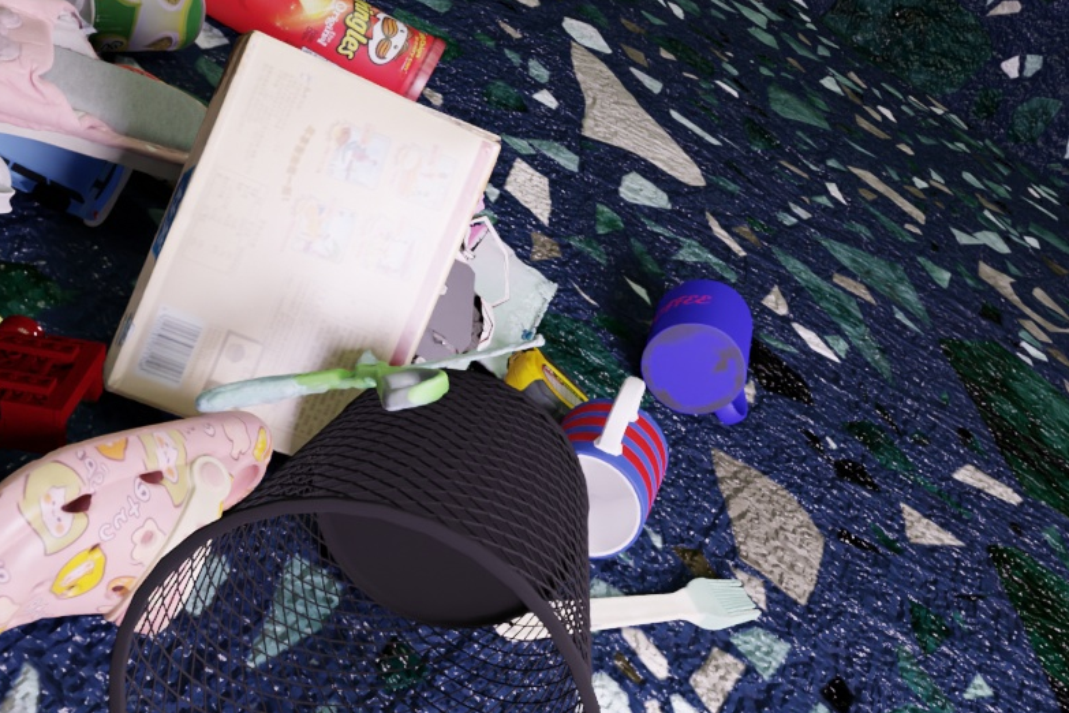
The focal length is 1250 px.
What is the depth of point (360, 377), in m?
0.59
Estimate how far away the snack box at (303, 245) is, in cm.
69.8
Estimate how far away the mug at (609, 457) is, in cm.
78.4
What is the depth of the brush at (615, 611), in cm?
76.0
